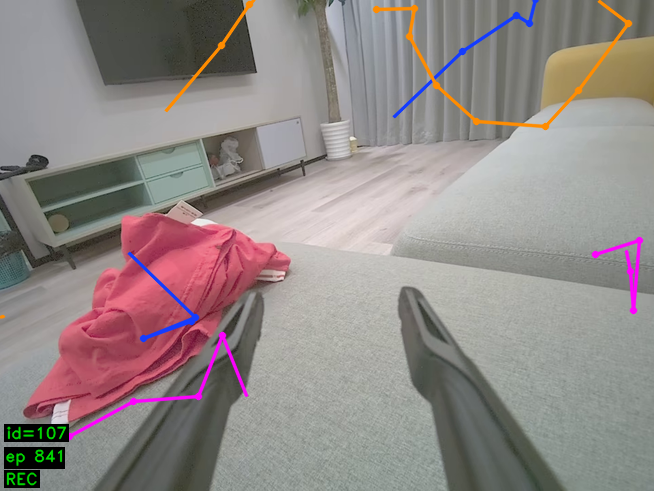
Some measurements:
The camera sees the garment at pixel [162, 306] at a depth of 0.31 m.
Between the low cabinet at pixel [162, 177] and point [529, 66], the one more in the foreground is the low cabinet at pixel [162, 177].
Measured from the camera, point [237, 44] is 2.72 m away.
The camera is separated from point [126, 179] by 2.05 m.
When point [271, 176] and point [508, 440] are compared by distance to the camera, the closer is point [508, 440].
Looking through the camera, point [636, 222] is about 0.47 m away.
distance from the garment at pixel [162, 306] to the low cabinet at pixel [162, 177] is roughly 2.03 m
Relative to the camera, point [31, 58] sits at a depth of 1.79 m.
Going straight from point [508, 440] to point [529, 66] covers 3.81 m.
